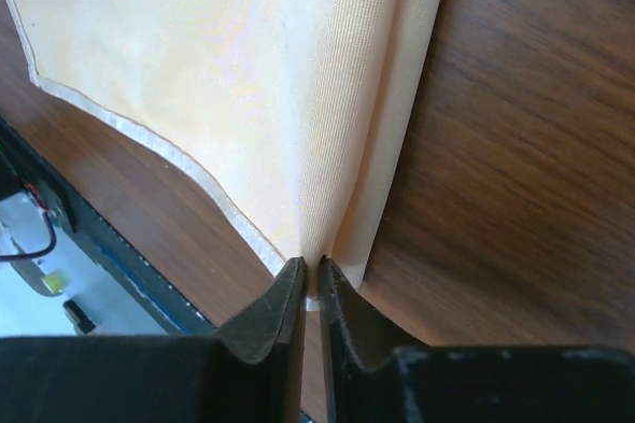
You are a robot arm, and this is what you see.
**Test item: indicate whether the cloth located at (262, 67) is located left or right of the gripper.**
left

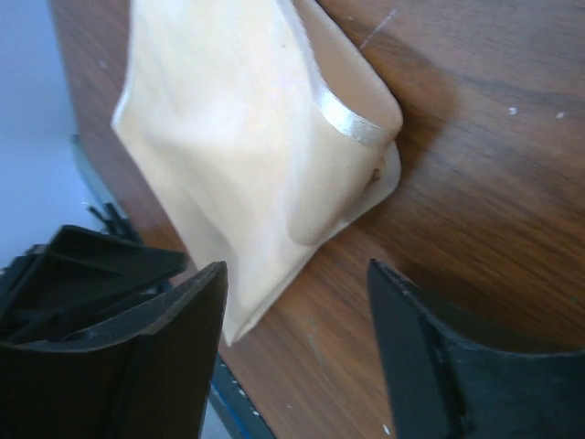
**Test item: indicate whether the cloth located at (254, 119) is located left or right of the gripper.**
left

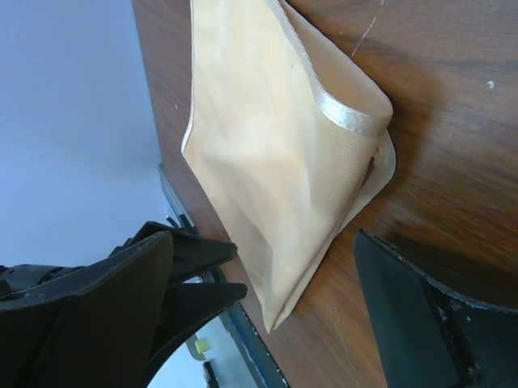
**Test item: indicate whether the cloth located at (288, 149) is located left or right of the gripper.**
right

